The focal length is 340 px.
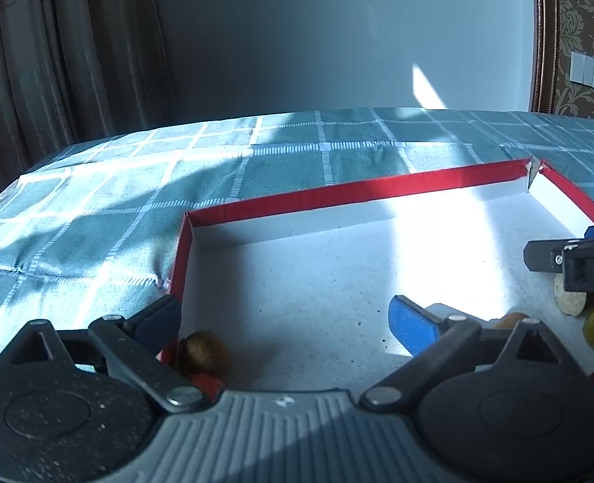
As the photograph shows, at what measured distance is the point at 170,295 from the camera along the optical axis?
0.132m

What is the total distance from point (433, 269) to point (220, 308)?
0.142 meters

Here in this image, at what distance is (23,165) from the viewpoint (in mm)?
626

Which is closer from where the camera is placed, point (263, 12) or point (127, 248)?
point (127, 248)

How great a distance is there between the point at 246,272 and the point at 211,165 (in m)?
0.192

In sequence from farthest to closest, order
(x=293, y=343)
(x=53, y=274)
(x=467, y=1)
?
1. (x=467, y=1)
2. (x=53, y=274)
3. (x=293, y=343)

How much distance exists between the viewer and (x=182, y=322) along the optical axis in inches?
6.95

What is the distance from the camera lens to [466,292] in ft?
0.652

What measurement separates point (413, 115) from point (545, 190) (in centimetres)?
28.2

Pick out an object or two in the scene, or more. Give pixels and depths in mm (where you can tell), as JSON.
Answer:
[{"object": "small red fruit", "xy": [206, 383]}, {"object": "brown kiwi", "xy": [206, 353], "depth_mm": 152}, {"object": "pale cut slice", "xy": [570, 303], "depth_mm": 162}]

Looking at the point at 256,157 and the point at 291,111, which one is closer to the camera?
the point at 256,157

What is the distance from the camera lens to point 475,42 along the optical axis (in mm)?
775

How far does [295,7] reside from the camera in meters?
0.865

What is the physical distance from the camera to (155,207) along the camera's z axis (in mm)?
311

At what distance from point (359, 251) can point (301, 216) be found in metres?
0.050

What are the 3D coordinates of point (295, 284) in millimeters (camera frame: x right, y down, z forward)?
(-1, 28, 218)

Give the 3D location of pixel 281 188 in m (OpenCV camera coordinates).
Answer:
(-0.015, -0.051, 0.327)

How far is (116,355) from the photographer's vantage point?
75 millimetres
